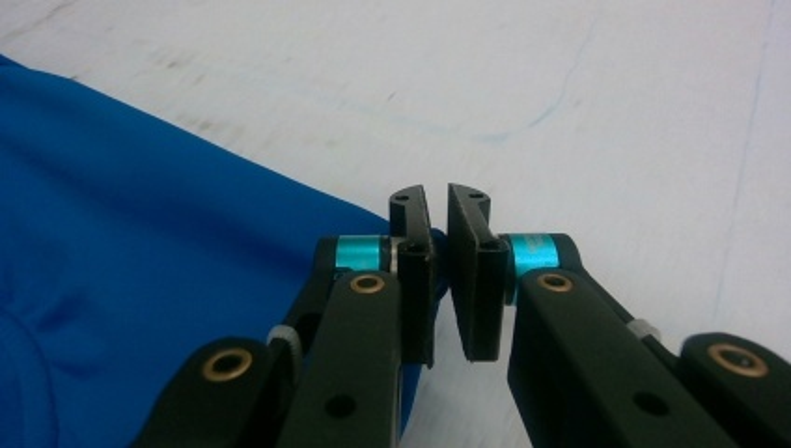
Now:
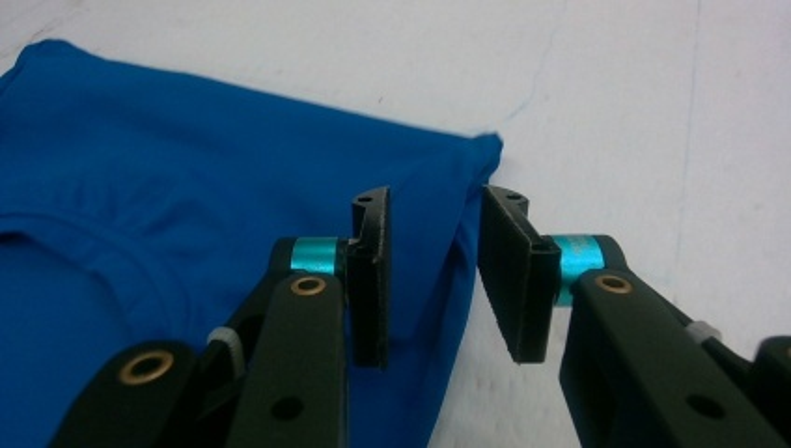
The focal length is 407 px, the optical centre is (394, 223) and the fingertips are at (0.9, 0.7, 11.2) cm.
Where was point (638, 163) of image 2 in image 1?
[681, 184]
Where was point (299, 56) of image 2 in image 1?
[309, 44]
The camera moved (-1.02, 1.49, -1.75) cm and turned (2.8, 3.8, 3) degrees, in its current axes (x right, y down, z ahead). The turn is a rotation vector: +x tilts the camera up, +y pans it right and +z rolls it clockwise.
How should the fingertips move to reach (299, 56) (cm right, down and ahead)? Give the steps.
Same point in image 1: (309, 44)
Lens distortion: small
Without the rotation = (309, 44) rotated by (-2.8, -3.8, -3) degrees = (274, 70)
Disparity in x = 274 - 299 = -25 px
Pixels from centre = 274 - 394 = -120 px
Depth = (focal length × move right - pixels from centre × move ahead) / disparity = (407 × (-1.02) - (-120) × (-1.75)) / (-25) = (-415.14 - 210) / (-25) = -625.14 / (-25) = 25.0 cm
Right of the camera = (x - centre x) × depth / focal length = (299 - 394) × 25.0 / 407 = -5.8 cm
Down from the camera = (y - centre y) × depth / focal length = (56 - 223) × 25.0 / 407 = -10.3 cm
Offset = (right, down, depth) - fingertips = (-5.8, -10.3, 25.0) - (0.9, 0.7, 11.2) = (-6.7, -11.0, 13.8) cm
Between the fingers? no
